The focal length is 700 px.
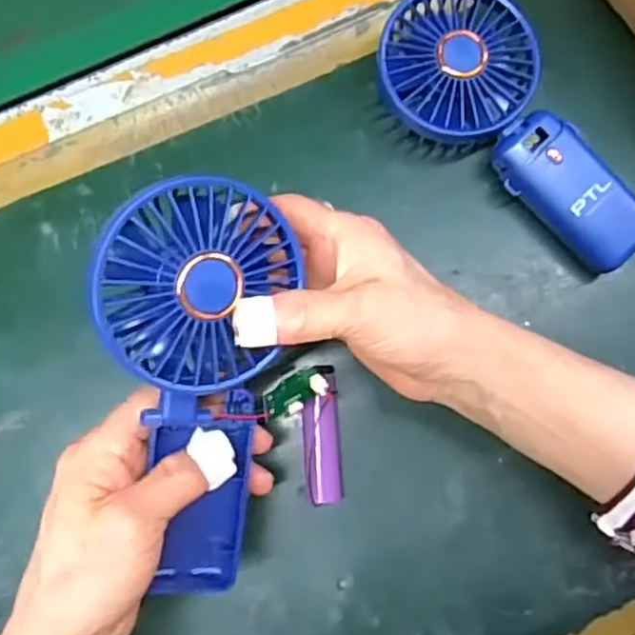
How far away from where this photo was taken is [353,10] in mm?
411

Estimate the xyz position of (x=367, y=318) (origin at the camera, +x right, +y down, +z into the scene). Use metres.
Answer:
(0.020, 0.000, 0.275)

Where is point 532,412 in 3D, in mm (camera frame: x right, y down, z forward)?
(92, 40, 298)

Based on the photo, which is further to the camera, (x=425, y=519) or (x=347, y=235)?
(x=425, y=519)

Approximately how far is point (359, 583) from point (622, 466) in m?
0.151

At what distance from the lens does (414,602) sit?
371mm

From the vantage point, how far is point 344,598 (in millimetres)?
374

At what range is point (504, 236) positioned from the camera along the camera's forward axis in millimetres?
396

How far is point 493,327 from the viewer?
11.54 inches

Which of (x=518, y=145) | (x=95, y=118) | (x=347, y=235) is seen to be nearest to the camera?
(x=347, y=235)

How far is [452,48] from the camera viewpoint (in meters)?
0.358

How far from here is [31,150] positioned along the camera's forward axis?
1.324 ft

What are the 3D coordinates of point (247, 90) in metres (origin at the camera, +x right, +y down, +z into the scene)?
(-0.041, -0.134, 0.406)

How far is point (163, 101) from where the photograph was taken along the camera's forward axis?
40.5cm

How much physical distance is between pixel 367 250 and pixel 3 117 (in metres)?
0.252

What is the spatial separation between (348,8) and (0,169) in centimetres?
22.5

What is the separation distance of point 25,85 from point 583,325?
36.3cm

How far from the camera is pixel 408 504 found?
0.377 meters

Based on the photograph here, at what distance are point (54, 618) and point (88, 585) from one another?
1.6cm

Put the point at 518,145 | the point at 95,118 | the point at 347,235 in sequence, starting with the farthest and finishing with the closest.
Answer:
the point at 95,118 → the point at 518,145 → the point at 347,235

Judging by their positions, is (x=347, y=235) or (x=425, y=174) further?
(x=425, y=174)

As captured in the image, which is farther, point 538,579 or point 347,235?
point 538,579

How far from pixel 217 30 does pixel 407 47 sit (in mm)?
119
